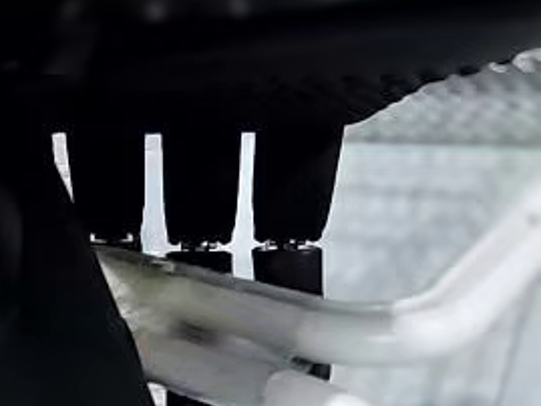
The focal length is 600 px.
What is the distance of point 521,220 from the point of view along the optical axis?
0.16 metres

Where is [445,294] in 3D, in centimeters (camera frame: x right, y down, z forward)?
(2.9, 1.6, 10.8)

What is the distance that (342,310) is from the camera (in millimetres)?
100

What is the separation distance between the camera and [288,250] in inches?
5.06

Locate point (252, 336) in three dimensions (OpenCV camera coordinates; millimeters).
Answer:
(-3, 22, 99)

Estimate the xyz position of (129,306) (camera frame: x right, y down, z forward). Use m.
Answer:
(-0.023, 0.016, 0.095)

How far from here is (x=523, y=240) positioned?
0.490 feet

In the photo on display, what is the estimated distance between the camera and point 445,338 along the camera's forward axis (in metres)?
0.10

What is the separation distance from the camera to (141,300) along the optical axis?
96 mm

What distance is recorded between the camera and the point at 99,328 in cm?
6.3

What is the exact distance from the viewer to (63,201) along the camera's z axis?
60mm

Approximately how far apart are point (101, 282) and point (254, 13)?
0.03 metres

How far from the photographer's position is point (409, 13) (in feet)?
0.20
